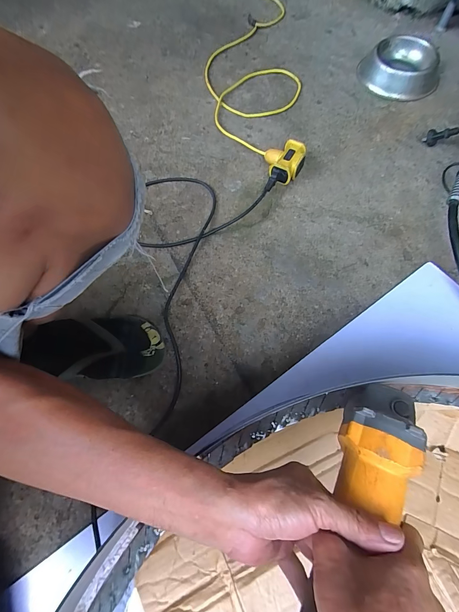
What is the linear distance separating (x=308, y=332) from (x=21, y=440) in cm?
41.0

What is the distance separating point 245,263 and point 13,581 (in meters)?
0.572

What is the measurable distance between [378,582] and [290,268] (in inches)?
17.15

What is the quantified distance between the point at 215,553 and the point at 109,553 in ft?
0.444

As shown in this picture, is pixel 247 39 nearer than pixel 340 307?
No

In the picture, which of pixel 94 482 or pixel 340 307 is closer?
pixel 94 482

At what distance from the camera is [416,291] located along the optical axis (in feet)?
1.678

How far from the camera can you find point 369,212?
582mm

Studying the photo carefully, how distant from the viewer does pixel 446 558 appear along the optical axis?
34.5 cm

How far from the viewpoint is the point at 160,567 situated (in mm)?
361

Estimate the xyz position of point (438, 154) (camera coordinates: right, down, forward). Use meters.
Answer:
(0.477, -0.345, 0.643)

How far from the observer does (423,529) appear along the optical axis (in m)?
0.357

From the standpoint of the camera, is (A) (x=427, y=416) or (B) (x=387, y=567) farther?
(A) (x=427, y=416)

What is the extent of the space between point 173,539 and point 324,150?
0.782 meters

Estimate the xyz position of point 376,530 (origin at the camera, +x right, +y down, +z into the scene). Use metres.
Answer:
(0.111, 0.169, 0.212)

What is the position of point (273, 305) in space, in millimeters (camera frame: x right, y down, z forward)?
(80, -1, 512)

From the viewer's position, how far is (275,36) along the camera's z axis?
81.6cm

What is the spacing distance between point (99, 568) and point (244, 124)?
0.838 meters

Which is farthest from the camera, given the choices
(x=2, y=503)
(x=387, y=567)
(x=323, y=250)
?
(x=323, y=250)

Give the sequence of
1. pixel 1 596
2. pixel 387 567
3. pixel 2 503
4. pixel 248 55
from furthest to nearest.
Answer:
1. pixel 248 55
2. pixel 2 503
3. pixel 1 596
4. pixel 387 567

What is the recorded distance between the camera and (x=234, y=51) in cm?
79.2

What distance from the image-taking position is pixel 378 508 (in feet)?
0.765

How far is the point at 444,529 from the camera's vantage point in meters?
0.361
